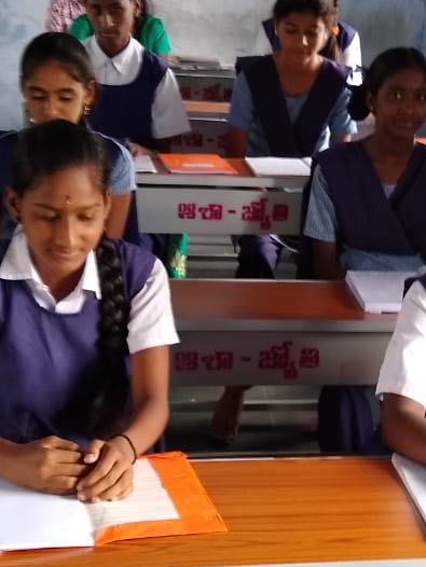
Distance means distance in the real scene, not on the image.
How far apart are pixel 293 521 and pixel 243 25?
496cm

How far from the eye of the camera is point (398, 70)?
2451mm

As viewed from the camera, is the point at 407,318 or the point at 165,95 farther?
the point at 165,95

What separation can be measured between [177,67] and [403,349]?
12.7 ft

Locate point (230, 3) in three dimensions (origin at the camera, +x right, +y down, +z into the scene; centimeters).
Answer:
(10, -154, 595)

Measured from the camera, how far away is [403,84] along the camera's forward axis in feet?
8.07

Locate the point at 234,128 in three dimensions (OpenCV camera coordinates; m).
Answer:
(0.07, -0.51, 3.52)

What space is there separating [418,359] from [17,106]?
4.79 m

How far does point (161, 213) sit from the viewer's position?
3124mm

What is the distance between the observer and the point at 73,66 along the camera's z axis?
2.43 m

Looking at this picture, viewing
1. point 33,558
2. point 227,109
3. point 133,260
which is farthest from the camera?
point 227,109

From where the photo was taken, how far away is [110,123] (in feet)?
12.0

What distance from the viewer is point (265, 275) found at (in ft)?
11.4

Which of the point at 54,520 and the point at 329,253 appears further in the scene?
the point at 329,253

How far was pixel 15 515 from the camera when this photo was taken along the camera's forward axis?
52.3 inches

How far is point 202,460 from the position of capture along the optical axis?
5.17ft

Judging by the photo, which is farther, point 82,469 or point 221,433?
point 221,433

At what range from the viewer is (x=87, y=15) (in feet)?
12.4

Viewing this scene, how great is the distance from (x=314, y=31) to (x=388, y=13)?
114 inches

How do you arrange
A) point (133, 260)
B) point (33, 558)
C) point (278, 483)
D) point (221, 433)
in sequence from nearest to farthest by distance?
point (33, 558) → point (278, 483) → point (133, 260) → point (221, 433)

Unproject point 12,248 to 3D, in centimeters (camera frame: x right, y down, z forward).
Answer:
(-31, -5, 168)

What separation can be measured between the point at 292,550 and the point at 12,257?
0.66 metres

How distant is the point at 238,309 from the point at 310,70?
4.59ft
